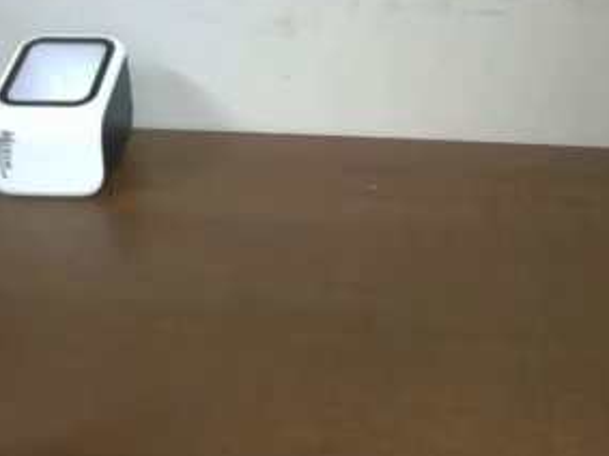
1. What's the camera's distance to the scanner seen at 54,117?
~19.9 in
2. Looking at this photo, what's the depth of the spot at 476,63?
~22.8 in
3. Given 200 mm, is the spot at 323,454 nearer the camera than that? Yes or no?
no
